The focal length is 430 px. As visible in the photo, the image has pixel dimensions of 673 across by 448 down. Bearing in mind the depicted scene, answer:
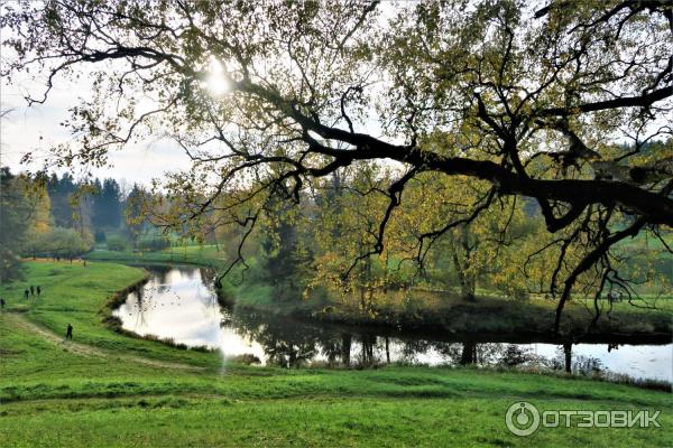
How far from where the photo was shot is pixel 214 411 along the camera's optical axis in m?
15.2

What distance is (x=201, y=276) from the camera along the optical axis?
77875 millimetres

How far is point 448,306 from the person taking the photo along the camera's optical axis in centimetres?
3997

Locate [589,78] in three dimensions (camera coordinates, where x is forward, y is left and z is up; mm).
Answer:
(11992, -7070, 4060)

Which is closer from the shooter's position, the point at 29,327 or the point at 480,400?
the point at 480,400

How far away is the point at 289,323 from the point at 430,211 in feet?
105

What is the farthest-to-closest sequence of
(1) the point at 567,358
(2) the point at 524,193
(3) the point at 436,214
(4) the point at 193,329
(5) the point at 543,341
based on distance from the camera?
1. (4) the point at 193,329
2. (5) the point at 543,341
3. (1) the point at 567,358
4. (3) the point at 436,214
5. (2) the point at 524,193

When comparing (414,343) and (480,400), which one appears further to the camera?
(414,343)

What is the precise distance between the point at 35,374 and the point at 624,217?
95.4ft

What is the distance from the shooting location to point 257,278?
51094 mm

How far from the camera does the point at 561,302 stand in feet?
29.9

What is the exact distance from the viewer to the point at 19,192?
58.9 meters

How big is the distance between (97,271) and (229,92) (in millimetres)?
72617

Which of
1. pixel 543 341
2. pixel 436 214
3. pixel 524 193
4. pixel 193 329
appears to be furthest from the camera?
pixel 193 329

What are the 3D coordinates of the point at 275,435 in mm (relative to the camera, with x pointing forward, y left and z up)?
(12570, 1791, -6195)

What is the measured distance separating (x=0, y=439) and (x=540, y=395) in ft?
65.6

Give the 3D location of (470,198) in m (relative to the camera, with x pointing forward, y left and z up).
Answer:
(15.68, -4.90, 0.92)

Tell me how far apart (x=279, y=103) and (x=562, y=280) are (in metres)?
14.3

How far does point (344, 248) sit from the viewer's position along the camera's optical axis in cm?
1625

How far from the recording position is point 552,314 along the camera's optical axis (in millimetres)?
37750

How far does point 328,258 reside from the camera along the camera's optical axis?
3544 centimetres

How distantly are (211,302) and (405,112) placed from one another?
4953 centimetres

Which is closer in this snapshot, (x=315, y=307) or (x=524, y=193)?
(x=524, y=193)
